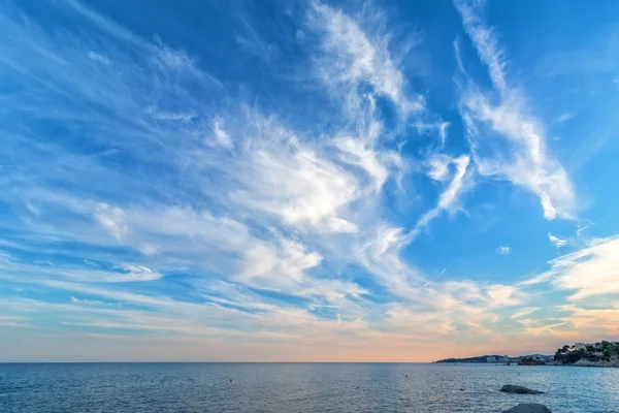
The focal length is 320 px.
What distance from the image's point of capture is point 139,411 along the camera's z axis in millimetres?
69938

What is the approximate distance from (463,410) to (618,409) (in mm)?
32814

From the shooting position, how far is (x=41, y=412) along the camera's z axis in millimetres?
68875

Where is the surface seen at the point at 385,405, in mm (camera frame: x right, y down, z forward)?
(18463, 48356, 79062)

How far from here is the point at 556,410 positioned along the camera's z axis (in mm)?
69375

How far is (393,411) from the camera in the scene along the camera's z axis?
70.4 metres

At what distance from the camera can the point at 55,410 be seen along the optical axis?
70.9m

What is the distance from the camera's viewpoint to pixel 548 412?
189 feet

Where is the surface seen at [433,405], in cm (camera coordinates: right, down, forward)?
(3037, 4851, 7931)

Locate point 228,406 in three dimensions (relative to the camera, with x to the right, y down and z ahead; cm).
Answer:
(-1911, 4711, 7662)

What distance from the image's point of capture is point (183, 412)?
6819 centimetres

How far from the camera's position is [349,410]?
71.1 m

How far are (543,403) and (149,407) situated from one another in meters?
94.2

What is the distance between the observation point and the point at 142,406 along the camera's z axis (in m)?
77.0
